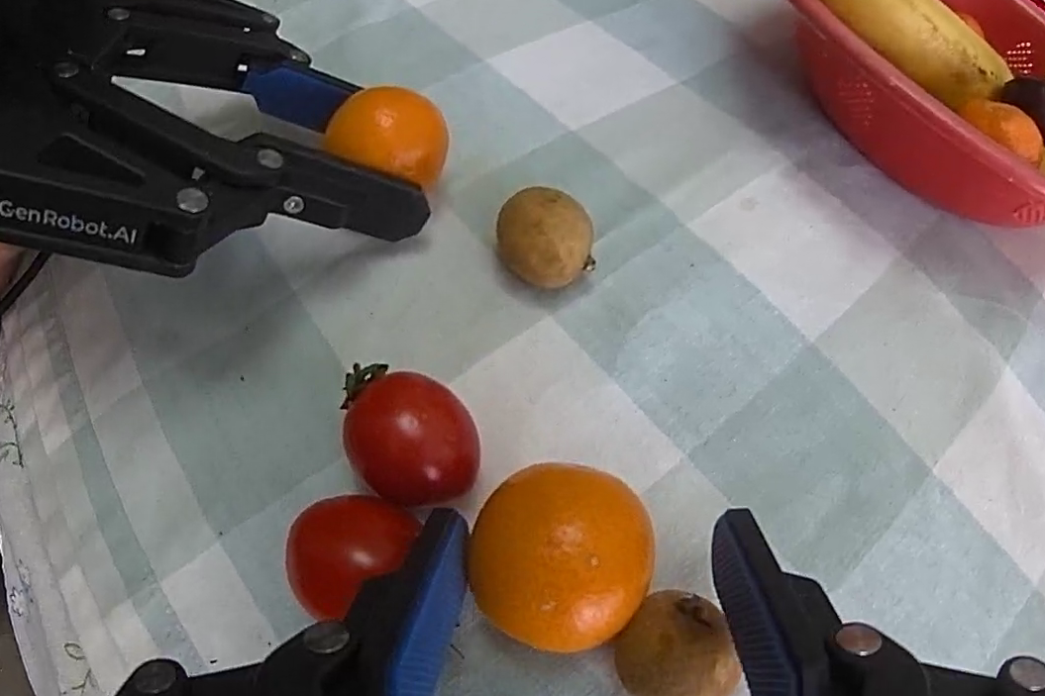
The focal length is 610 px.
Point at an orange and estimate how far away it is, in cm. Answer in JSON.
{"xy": [560, 542], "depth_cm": 10.7}
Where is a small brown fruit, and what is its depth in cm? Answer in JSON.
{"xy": [675, 658], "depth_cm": 10.7}
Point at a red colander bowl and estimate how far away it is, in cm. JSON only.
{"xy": [922, 145], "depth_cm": 16.7}
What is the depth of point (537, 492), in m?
0.114
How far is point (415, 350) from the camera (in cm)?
15.7
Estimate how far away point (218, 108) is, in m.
0.193
